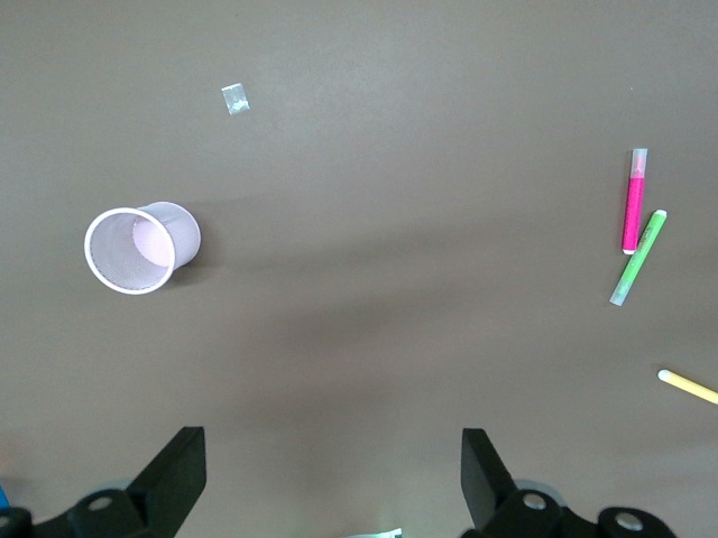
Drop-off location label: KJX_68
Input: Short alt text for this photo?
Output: Cup and markers scattered on a grey surface
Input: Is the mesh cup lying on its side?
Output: Yes, it's on its side.
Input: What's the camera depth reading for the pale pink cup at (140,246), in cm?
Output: 52.5cm.
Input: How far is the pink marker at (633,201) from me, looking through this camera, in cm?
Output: 53.3cm.
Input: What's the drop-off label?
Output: KJX_68
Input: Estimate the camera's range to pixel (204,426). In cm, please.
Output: 59.9cm.
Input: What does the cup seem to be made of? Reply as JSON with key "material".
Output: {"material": "metal mesh"}
